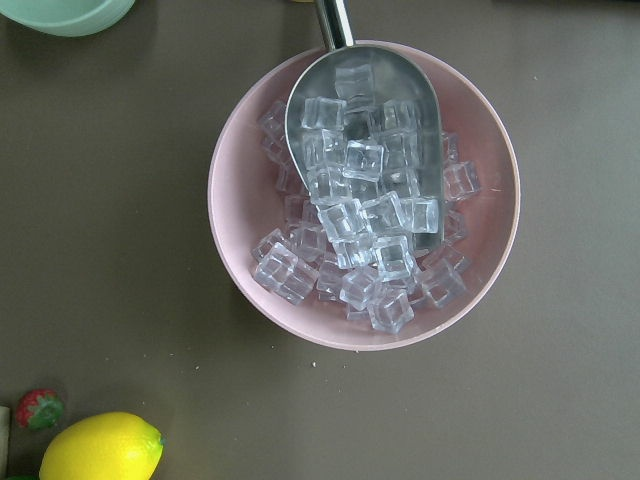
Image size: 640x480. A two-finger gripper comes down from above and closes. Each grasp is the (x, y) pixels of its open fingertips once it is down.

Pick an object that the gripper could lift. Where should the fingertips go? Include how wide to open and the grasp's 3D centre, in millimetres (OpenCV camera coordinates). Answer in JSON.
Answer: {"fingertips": [[34, 376], [61, 436]], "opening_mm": 55, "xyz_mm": [-229, 140, 385]}

